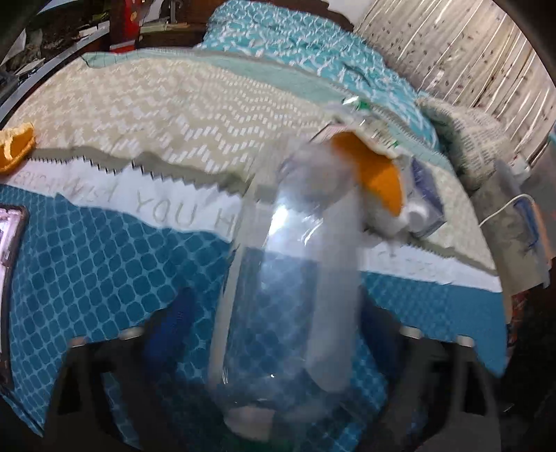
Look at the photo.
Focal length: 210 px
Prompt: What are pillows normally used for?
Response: They support a person's head while resting or sleeping.

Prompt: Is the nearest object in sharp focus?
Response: No, it's blurry.

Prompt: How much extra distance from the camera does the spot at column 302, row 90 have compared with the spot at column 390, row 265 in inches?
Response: 6.3 inches

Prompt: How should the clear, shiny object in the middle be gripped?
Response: Gently, without squeezing hard.

